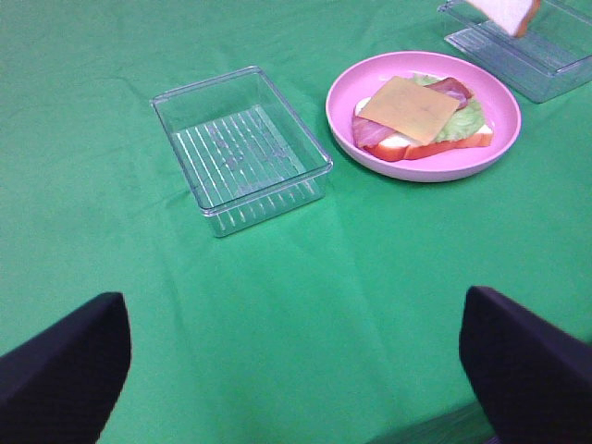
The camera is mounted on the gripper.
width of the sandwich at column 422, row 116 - 147 mm
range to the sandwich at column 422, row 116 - 501 mm
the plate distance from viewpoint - 569 mm
